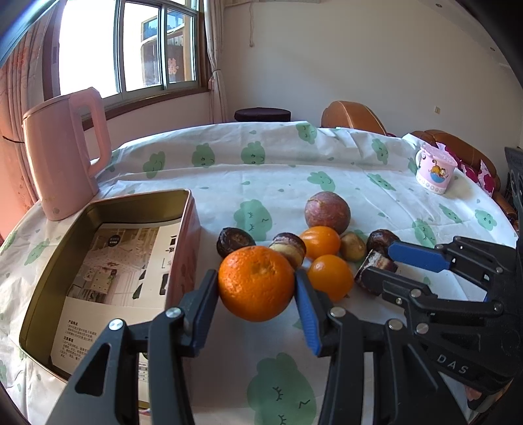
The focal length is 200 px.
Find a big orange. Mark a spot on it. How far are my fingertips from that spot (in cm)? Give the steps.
Where the fingertips would meet: pixel (255, 275), depth ≈ 13.1 cm
Big orange: pixel (255, 276), depth ≈ 10.1 cm
Forward = object depth − fingertip depth = 10.1 − 13.1 = -3.0 cm
Right of the fingertips ≈ 0.0 cm
Down from the fingertips ≈ -0.7 cm
Distance = √(forward² + right² + down²) = √((-3.0)² + 0.0² + (-0.7)²) = 3.1 cm
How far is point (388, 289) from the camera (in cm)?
10.2
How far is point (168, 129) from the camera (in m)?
1.46
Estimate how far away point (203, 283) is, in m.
0.10
